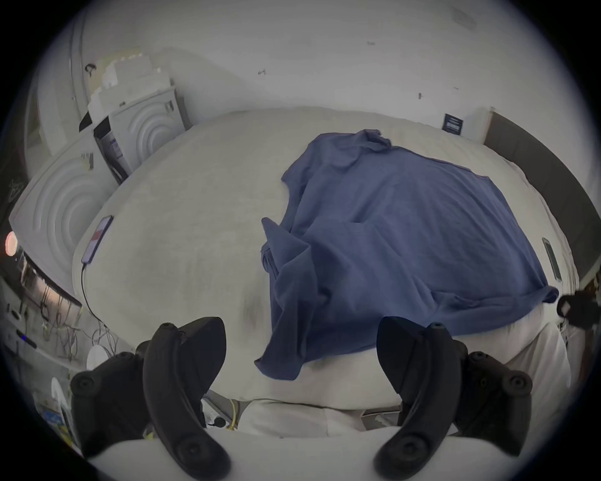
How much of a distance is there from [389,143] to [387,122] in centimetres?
43.3

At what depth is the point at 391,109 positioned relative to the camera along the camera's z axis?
2.688ft

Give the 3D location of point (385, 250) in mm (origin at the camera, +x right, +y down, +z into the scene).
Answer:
(97, 10, 191)

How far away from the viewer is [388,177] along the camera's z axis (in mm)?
309

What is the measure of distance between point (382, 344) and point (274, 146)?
484mm

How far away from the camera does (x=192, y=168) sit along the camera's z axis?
1.323ft

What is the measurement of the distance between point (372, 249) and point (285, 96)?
1.132m

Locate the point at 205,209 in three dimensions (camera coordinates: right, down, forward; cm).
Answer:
(-17.4, -5.8, 29.2)

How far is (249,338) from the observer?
163 millimetres

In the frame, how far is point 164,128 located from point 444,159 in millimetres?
1406

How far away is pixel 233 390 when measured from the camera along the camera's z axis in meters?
0.129

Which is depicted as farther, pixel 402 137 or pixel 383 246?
pixel 402 137

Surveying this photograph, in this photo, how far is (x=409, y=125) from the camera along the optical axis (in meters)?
0.655

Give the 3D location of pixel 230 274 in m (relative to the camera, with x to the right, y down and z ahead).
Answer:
(-0.088, 0.042, 0.211)

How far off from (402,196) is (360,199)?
85mm

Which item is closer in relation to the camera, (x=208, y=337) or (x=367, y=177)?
(x=208, y=337)

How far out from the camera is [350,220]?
23.6 cm

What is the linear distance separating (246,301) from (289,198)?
0.574 feet

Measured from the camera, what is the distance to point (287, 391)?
0.426 feet

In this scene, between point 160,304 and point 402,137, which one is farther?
point 402,137

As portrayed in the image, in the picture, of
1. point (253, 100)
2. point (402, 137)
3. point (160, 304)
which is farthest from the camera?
point (253, 100)

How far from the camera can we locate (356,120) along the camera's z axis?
0.615 meters

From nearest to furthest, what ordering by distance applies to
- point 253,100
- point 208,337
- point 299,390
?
point 208,337 → point 299,390 → point 253,100
